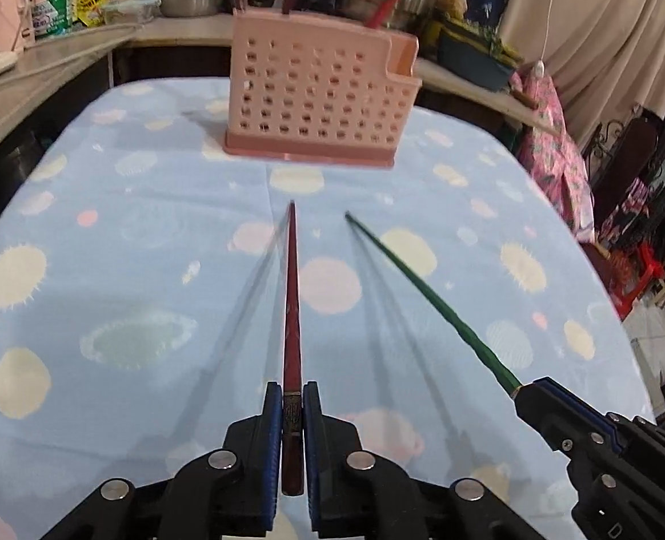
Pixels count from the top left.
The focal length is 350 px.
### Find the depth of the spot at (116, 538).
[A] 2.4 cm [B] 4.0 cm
B

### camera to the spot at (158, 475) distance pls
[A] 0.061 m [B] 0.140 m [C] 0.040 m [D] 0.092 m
B

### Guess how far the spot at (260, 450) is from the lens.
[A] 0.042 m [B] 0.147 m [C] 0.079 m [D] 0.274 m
C

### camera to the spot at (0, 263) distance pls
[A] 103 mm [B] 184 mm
B

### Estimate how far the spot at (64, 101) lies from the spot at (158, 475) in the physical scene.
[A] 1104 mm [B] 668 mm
B

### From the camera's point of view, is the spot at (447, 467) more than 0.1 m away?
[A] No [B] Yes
B

